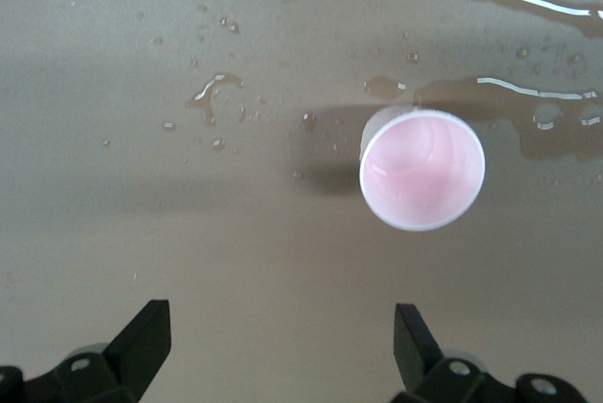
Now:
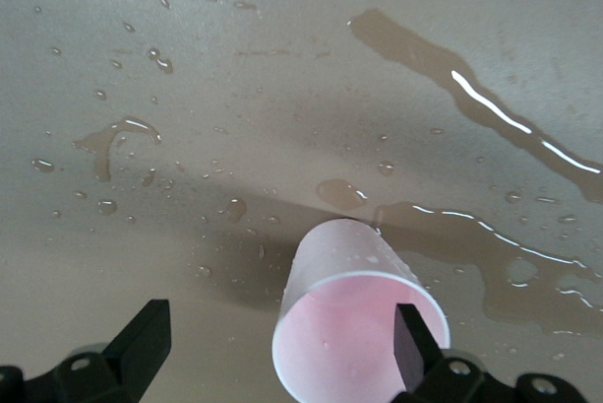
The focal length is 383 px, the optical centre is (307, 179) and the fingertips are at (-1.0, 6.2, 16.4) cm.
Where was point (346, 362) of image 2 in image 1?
[417, 201]
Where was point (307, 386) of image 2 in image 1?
[395, 215]
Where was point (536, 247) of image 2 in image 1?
[554, 90]
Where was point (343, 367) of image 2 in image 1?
[416, 204]
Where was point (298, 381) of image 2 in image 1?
[386, 212]
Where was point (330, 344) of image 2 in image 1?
[402, 195]
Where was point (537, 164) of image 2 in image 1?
[536, 19]
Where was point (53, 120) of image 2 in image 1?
[168, 92]
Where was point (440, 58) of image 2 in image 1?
out of view
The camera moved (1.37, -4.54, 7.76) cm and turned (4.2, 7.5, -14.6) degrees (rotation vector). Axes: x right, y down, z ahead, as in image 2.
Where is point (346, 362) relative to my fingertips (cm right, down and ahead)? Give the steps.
In image 1: (417, 201)
Lens distortion: small
Without the rotation = (417, 201) rotated by (-4.2, -7.5, 14.6) degrees = (353, 248)
Parallax in y = 248 - 362 = -114 px
Pixels from centre = 248 - 179 = 69 px
Depth = (focal length × move down - pixels from centre × move ahead) / parallax = (383 × (-4.54) - 69 × 7.76) / (-114) = (-1738.82 - 535.44) / (-114) = -2274.26 / (-114) = 19.9 cm
Right of the camera = (x - centre x) × depth / focal length = (346 - 307) × 19.9 / 383 = 2.0 cm
Down from the camera = (y - centre y) × depth / focal length = (362 - 179) × 19.9 / 383 = 9.5 cm
Offset = (right, down, depth) - fingertips = (2.0, 9.5, 19.9) - (-1.0, 6.2, 16.4) = (3.0, 3.3, 3.5) cm
If I closed now, would that point be between the fingertips? no
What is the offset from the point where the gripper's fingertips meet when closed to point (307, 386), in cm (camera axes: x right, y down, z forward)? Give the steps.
In image 1: (395, 215)
Lens distortion: small
Without the rotation = (395, 215) rotated by (-4.2, -7.5, 14.6) degrees = (329, 257)
Parallax in y = 257 - 386 = -129 px
Pixels from centre = 257 - 179 = 78 px
Depth = (focal length × move down - pixels from centre × move ahead) / parallax = (383 × (-4.54) - 78 × 7.76) / (-129) = (-1738.82 - 605.28) / (-129) = -2344.1 / (-129) = 18.2 cm
Right of the camera = (x - centre x) × depth / focal length = (307 - 307) × 18.2 / 383 = 0.0 cm
Down from the camera = (y - centre y) × depth / focal length = (386 - 179) × 18.2 / 383 = 9.8 cm
Offset = (right, down, depth) - fingertips = (0.0, 9.8, 18.2) - (-1.0, 6.2, 16.4) = (1.0, 3.6, 1.8) cm
If I closed now, would that point be between the fingertips? no
